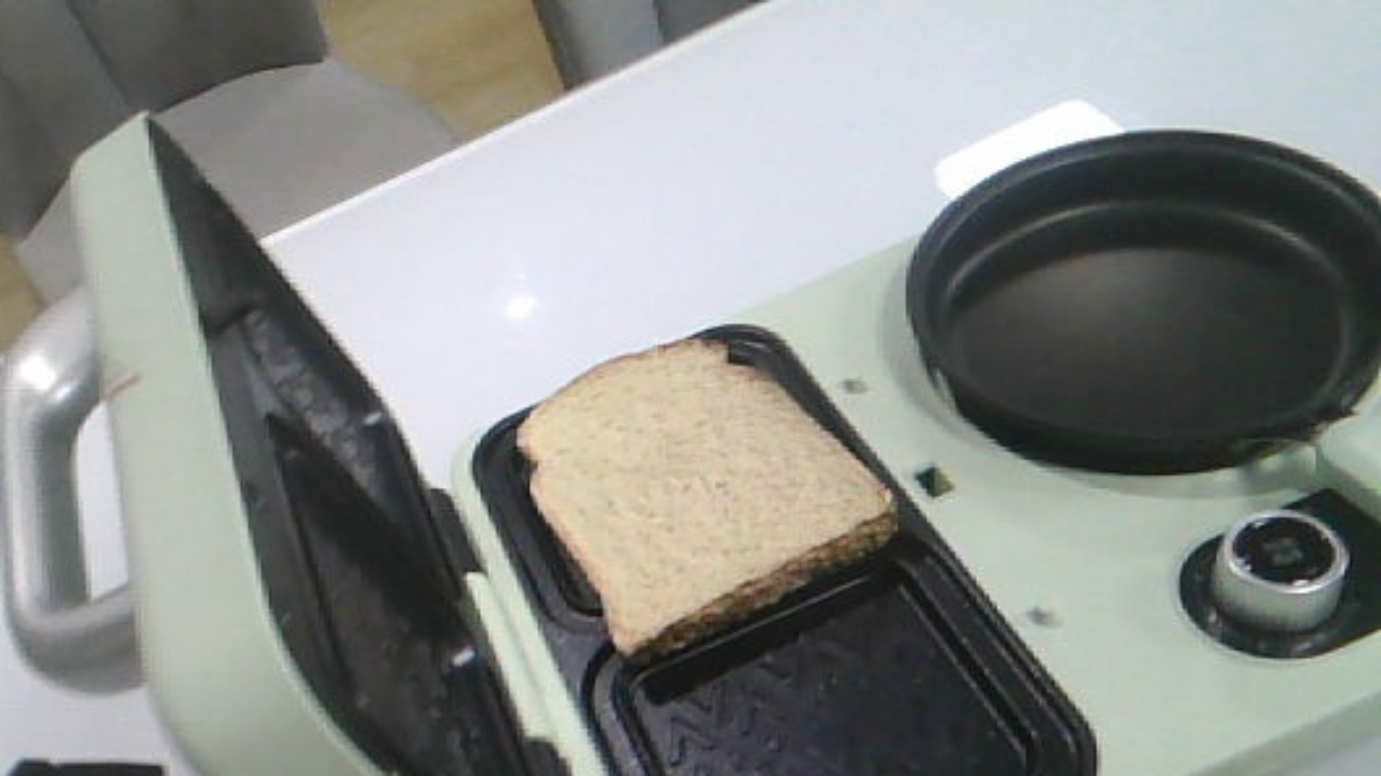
- What's the minimum gripper opening that fits around the slice @ x=693, y=489? Give it in metres. No need to be exact.
- 0.10 m
- From this vantage point, how far off is the slice @ x=693, y=489? Give it in metres. No need to be exact.
- 0.46 m
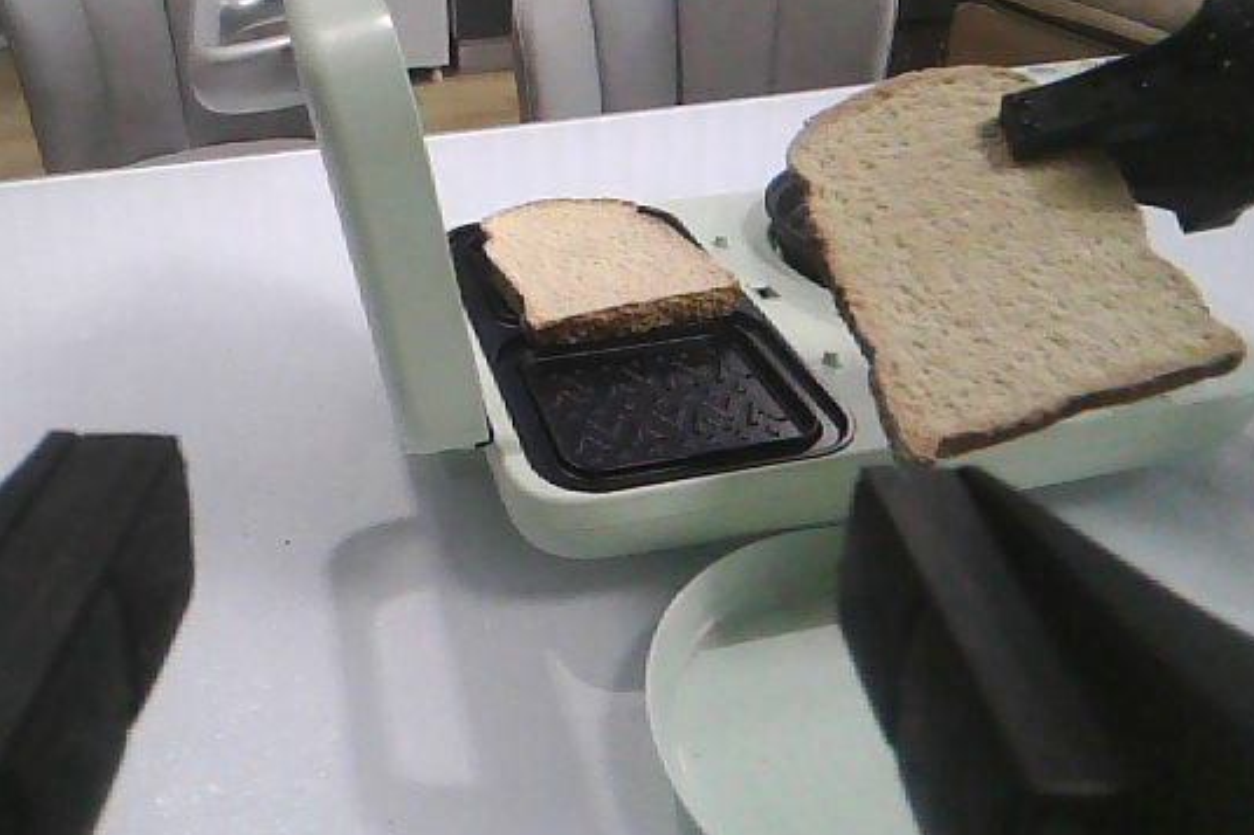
- From this vantage point, how far off is the slice @ x=1011, y=300? Give it in metres. No need to be exact.
- 0.37 m
